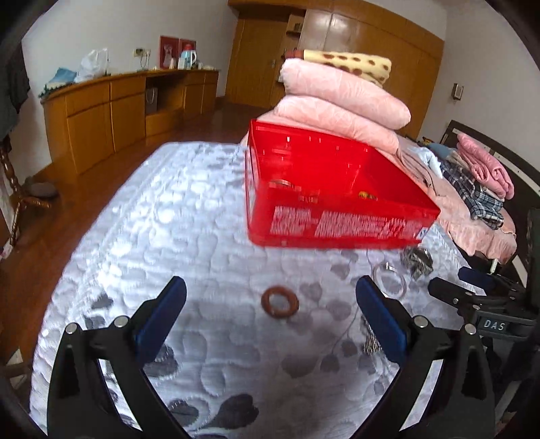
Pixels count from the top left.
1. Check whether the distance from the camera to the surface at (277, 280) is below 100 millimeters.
no
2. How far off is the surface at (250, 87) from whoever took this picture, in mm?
It's 3326 millimeters away.
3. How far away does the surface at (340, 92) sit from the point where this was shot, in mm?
Close to 755 millimeters.
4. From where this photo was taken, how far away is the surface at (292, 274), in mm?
Looks like 185 millimeters.
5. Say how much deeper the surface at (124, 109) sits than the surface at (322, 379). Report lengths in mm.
It's 974 millimeters farther away.
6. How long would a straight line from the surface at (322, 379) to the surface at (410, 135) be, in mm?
My estimate is 3847 millimeters.
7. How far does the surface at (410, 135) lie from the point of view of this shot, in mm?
I'd say 2737 millimeters.
